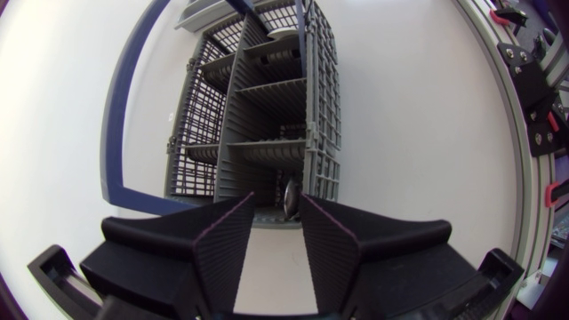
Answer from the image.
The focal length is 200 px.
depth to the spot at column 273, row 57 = 19.6 centimeters
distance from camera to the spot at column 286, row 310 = 20.6 centimeters
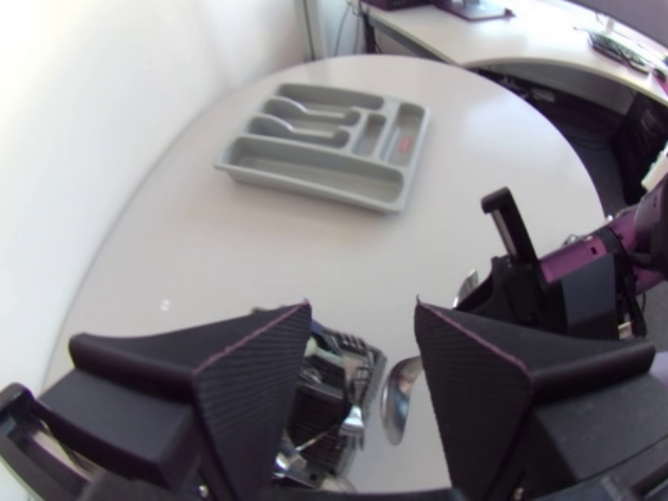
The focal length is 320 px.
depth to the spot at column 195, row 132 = 70.6 centimeters
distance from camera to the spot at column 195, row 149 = 67.2 centimeters
